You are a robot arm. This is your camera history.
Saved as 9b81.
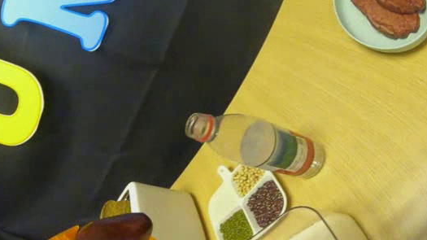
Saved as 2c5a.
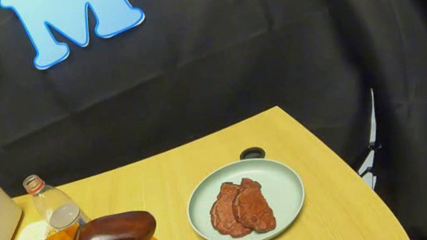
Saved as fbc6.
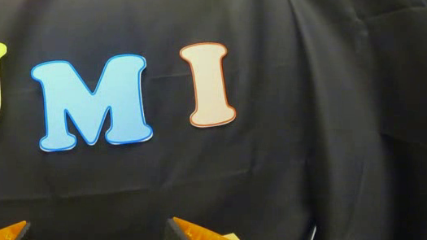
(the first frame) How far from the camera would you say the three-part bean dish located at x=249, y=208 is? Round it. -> The three-part bean dish located at x=249, y=208 lies at roughly 44 cm from the camera.
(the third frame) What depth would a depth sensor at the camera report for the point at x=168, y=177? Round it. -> The camera sees the point at x=168, y=177 at a depth of 80 cm.
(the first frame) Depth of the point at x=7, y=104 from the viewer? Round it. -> The depth of the point at x=7, y=104 is 57 cm.
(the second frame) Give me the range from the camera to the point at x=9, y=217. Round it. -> The estimated depth of the point at x=9, y=217 from the camera is 47 cm.
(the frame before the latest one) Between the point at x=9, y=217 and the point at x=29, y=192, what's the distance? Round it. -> Going straight from the point at x=9, y=217 to the point at x=29, y=192 covers 33 cm.
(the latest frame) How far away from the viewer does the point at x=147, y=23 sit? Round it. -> The point at x=147, y=23 appears at a camera distance of 77 cm.
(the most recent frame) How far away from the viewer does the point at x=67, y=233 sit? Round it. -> From where the picture was taken, the point at x=67, y=233 is about 67 cm away.
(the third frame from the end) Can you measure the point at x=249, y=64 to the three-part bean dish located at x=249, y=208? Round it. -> distance from the point at x=249, y=64 to the three-part bean dish located at x=249, y=208 is roughly 42 cm
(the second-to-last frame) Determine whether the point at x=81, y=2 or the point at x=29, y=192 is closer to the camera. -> Of the point at x=81, y=2 and the point at x=29, y=192, the shallower in depth is the point at x=29, y=192.
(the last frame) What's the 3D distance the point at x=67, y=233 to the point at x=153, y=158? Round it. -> As the crow flies, the point at x=67, y=233 to the point at x=153, y=158 is 40 cm.
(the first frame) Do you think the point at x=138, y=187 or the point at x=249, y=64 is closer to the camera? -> Measured from the camera, the closer of the point at x=138, y=187 and the point at x=249, y=64 is the point at x=138, y=187.
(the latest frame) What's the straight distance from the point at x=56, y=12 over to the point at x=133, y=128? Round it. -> As the crow flies, the point at x=56, y=12 to the point at x=133, y=128 is 48 cm.
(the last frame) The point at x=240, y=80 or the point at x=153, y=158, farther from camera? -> Comparing how far the point at x=240, y=80 and the point at x=153, y=158 are from the camera, the farther is the point at x=240, y=80.
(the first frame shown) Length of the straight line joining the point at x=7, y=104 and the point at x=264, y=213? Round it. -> The point at x=7, y=104 and the point at x=264, y=213 are 72 cm apart.
